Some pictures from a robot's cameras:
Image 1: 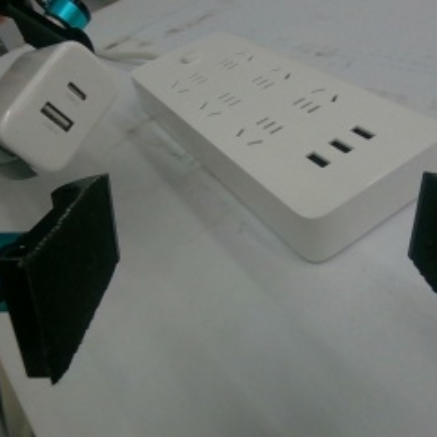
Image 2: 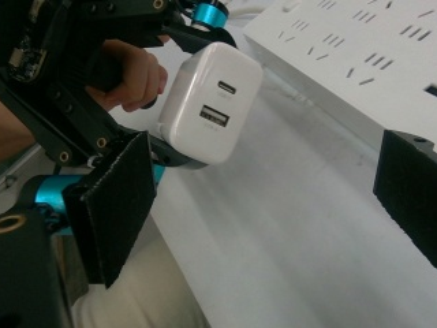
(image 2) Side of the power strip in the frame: right.
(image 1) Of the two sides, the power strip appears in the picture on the right.
